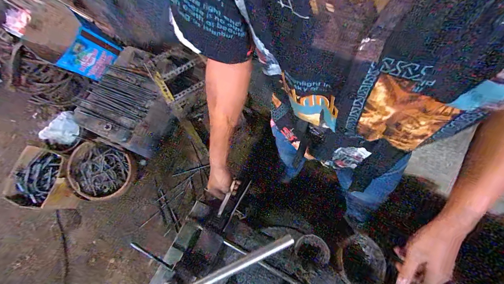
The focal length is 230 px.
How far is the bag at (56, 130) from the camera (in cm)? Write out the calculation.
Edge pixels: (38, 132), (79, 132)
Physical size ≈ 23.5 cm
Size in pixels = 79 - 38 = 41 px
Distance = focal length · physical size / size in pixels = 230 · 23.5 / 41 = 131.8 cm
